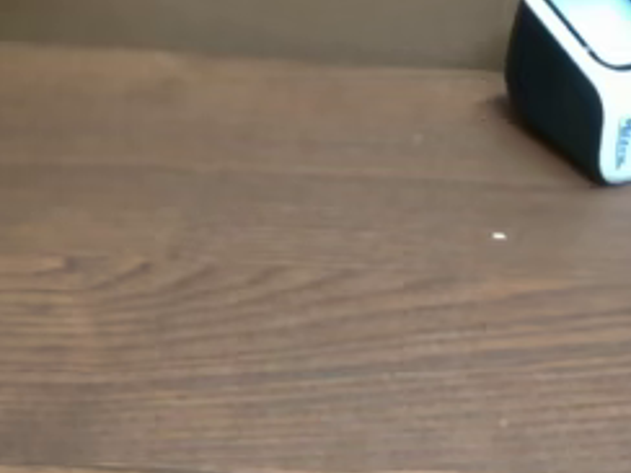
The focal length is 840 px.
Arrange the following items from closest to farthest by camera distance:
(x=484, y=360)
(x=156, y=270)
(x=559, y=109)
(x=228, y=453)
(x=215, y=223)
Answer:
1. (x=228, y=453)
2. (x=484, y=360)
3. (x=156, y=270)
4. (x=215, y=223)
5. (x=559, y=109)

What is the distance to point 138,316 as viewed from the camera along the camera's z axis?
14.51 inches

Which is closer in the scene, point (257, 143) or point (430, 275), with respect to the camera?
point (430, 275)

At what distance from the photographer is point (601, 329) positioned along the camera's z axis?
38.5cm

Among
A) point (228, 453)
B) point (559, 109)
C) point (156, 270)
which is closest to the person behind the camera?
point (228, 453)

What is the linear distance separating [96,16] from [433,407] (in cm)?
40.3

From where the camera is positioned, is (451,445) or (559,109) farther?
(559,109)

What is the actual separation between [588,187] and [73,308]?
0.974ft

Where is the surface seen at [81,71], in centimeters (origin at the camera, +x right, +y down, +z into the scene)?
(-16.0, -11.4, 57.0)

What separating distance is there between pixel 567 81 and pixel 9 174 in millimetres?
321

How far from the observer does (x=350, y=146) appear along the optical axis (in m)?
0.51

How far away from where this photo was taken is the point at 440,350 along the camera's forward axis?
0.36 metres

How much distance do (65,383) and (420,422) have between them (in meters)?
0.14

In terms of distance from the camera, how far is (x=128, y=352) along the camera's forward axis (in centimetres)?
35.0

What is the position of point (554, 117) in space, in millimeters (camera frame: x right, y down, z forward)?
(147, -74, 512)

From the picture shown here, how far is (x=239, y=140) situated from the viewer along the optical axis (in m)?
0.51

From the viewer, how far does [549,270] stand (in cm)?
42.0

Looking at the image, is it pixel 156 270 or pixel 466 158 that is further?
pixel 466 158

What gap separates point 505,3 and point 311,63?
0.481 ft

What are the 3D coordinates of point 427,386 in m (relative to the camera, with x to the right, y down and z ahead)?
(0.046, 0.061, 0.347)

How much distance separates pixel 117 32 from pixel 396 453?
0.41 metres

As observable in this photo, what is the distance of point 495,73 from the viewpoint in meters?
0.62

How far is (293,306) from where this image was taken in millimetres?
383
